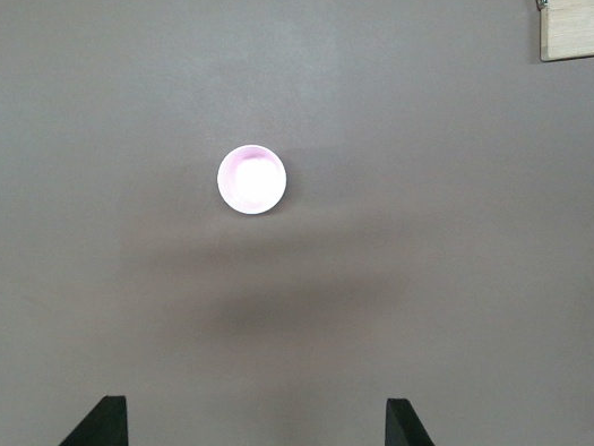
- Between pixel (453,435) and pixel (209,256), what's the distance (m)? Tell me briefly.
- Straight line: 0.455 m.
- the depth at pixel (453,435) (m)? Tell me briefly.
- It's about 0.654 m away.
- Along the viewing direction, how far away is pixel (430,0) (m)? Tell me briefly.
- The camera is 0.546 m from pixel (430,0).
